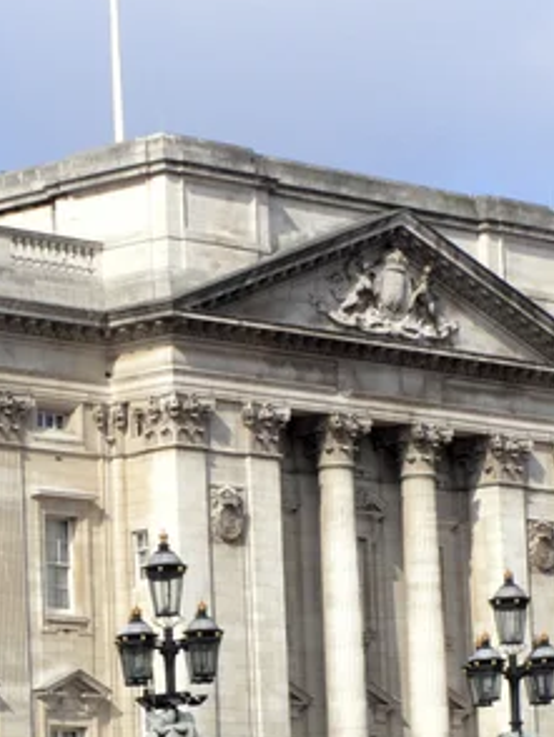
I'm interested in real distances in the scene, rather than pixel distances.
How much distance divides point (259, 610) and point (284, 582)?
1.40 metres

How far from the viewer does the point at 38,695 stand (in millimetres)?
73953

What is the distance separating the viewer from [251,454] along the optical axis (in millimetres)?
76734

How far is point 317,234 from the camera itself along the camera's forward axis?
80096 millimetres

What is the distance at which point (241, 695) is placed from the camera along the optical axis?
75.3m

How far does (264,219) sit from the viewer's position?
259 feet

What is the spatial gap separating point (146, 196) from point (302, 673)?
10.4m

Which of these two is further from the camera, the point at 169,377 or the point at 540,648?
the point at 169,377

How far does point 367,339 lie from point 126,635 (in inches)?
1614

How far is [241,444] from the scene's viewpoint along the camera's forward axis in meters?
76.6

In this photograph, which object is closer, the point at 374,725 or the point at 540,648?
the point at 540,648

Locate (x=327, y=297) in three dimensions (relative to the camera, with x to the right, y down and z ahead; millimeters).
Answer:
(1055, -1504, 79304)

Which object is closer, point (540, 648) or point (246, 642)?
point (540, 648)

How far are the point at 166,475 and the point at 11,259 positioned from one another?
5.36 metres

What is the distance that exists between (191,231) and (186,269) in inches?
35.8

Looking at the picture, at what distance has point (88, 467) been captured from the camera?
250 feet

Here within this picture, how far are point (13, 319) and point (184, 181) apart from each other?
16.5 ft

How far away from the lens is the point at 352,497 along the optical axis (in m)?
79.1

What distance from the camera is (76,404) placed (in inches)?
2993

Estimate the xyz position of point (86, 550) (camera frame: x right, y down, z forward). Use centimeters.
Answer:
(-384, 366, 7568)

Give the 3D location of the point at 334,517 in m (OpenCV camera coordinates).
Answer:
(1.21, 3.12, 78.72)
